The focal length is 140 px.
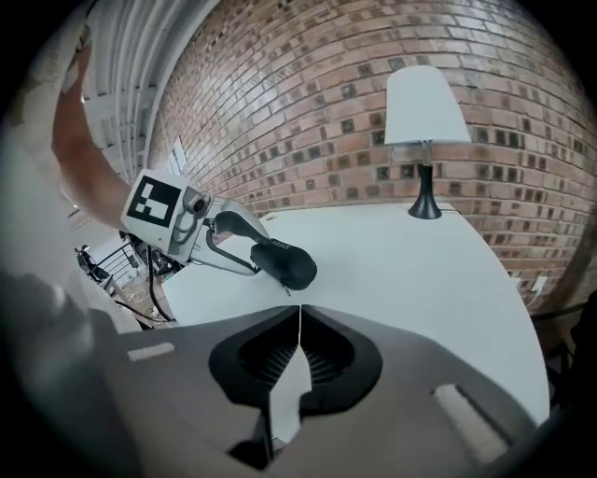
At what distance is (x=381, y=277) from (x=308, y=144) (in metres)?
0.524

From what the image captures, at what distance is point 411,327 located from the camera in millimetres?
120

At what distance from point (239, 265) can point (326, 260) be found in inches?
6.52

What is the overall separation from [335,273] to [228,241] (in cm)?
45.9

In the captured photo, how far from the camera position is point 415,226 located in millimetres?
290

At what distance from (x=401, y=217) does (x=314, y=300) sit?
1.091 ft

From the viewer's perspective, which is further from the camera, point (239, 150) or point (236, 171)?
point (236, 171)

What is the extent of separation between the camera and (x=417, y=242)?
24.2cm

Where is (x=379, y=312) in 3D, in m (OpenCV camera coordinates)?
(0.099, 0.096, 0.153)

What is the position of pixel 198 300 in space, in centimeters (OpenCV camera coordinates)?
(-22.3, 13.8, 25.0)

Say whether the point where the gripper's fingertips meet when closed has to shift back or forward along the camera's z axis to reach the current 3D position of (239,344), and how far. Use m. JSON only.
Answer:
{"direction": "back", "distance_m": 0.058}

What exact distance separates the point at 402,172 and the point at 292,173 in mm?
431

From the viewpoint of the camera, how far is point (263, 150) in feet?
1.962

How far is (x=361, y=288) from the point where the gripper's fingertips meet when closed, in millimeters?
133

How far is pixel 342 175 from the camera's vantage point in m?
0.494

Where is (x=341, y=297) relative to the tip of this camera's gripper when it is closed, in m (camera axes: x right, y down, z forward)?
(0.066, 0.035, 0.085)

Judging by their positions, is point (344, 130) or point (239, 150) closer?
point (344, 130)

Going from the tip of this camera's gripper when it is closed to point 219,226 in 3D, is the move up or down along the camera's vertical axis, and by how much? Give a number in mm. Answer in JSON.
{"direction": "up", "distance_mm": 70}

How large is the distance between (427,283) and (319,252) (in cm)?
21.0

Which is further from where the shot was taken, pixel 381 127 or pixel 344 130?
pixel 344 130

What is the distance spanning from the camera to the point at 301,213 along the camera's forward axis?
59.7 cm

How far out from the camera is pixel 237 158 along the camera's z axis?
2.285 ft

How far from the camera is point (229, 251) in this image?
435 mm

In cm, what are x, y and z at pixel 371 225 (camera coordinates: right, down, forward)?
(18.8, -2.9, 35.4)

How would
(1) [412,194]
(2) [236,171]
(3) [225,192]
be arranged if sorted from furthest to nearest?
(3) [225,192] → (2) [236,171] → (1) [412,194]

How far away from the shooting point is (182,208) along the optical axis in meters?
0.142

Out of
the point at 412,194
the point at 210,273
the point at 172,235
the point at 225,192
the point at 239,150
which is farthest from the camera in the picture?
the point at 225,192
